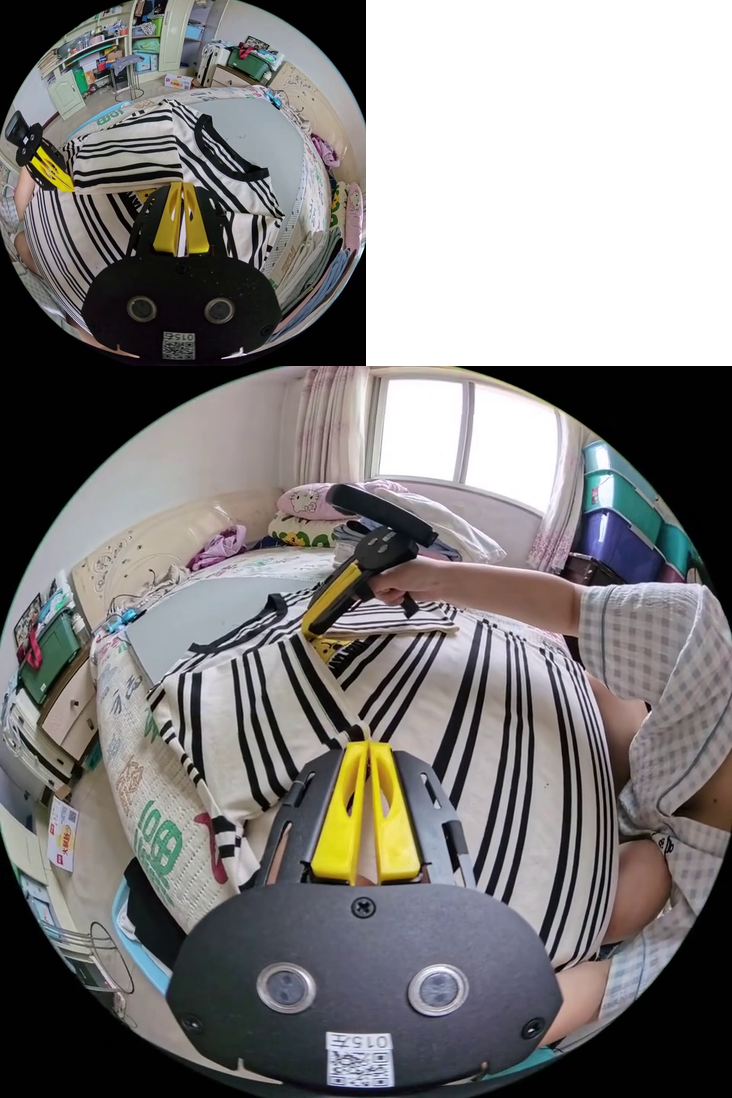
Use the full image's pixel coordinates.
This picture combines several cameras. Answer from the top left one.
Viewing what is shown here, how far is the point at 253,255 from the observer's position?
0.566ft

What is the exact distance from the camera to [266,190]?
23.2 cm

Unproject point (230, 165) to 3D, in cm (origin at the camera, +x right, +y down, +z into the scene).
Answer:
(11.8, -4.8, 24.7)

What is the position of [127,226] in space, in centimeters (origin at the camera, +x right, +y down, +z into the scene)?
(-9.6, 7.4, 16.5)

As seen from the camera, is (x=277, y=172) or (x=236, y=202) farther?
(x=277, y=172)

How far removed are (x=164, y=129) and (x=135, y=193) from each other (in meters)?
0.158

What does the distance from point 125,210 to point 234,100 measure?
66.7 centimetres

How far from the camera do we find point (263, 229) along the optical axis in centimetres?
18.9

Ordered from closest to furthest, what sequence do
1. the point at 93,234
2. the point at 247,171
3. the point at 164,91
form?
the point at 93,234 < the point at 247,171 < the point at 164,91

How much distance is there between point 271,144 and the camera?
332mm

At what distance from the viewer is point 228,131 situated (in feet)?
0.989

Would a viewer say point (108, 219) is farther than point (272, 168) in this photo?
No

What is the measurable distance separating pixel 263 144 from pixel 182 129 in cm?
30.3

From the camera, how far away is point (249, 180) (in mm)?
237

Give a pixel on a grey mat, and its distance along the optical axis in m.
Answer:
(263,129), 0.358 m

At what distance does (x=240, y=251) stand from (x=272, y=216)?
0.140m

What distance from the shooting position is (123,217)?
0.558 ft

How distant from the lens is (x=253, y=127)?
34.6cm
